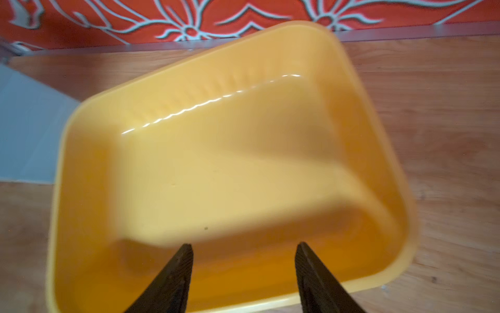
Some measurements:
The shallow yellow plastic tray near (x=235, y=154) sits 15.7 centimetres from the gripper's fingertips.
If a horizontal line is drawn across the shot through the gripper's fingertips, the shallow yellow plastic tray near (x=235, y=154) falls above it.
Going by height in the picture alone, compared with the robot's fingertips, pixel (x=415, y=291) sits lower.
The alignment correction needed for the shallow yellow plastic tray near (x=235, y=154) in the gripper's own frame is 1.6 centimetres left and 2.3 centimetres down.
